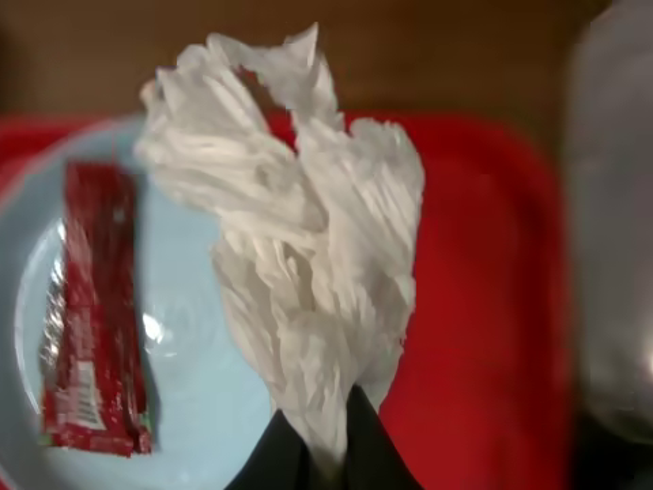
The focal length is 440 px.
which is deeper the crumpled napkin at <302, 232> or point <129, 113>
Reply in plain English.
Point <129, 113>, it's more distant.
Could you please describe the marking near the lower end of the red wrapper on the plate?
It has a pale patch of thin stripes that looks like a barcode.
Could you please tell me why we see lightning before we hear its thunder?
Light travels through air much faster than sound does.
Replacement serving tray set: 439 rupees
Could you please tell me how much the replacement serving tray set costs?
439 rupees
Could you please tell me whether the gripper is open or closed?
Closed, pinching the white item
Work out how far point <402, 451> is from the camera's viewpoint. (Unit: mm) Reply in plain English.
About 196 millimeters from the camera.
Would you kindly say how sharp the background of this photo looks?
The background looks soft and blurry, especially towards the right side.
